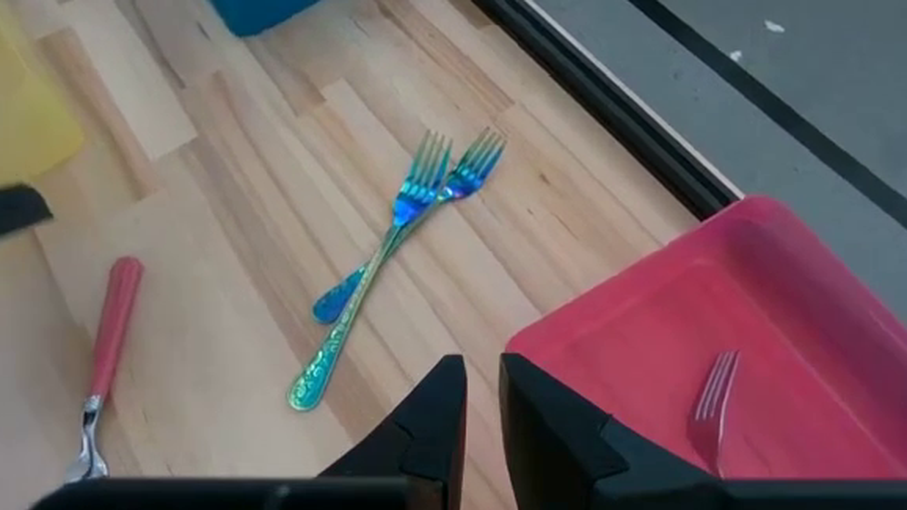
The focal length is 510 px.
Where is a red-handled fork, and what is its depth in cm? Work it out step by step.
Pixel: (705, 424)
Edge pixels: (704, 458), (718, 357)
Size in the image = √((718 - 704)² + (458 - 357)²) = 102 px
True size ≈ 6.2 cm
Distance from the camera = focal length · true size / size in the image = 510 · 6.2 / 102 = 31.0 cm
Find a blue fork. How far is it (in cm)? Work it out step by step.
Pixel: (427, 174)
Edge pixels: (301, 410), (446, 138)
Size in the image = √((446 - 301)² + (410 - 138)²) = 308 px
True size ≈ 21.8 cm
Distance from the camera = focal length · true size / size in the image = 510 · 21.8 / 308 = 36.1 cm
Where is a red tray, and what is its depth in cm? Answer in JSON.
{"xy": [747, 289], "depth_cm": 32.6}
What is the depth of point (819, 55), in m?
1.475
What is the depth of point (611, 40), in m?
1.515
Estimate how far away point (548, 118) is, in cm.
38.8
